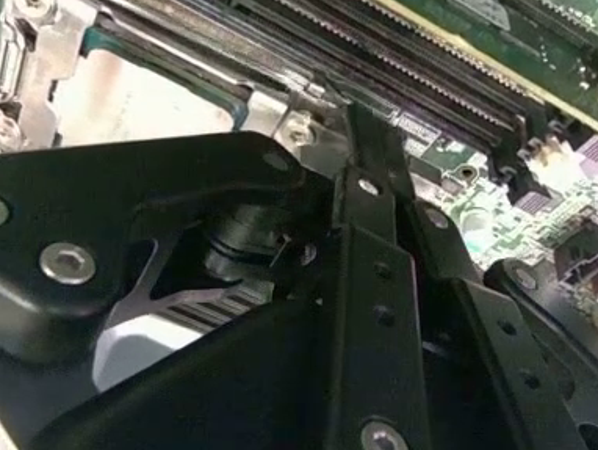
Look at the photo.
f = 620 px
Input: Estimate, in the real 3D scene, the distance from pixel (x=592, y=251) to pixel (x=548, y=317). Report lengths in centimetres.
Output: 6.6cm
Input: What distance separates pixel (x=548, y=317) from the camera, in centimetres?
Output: 11.2cm
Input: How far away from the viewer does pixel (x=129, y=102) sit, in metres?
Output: 0.156m
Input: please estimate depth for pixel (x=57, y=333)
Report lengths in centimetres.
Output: 7.2cm
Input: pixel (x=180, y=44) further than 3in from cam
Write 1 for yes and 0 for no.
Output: 1
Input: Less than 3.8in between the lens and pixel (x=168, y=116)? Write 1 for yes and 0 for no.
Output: 0
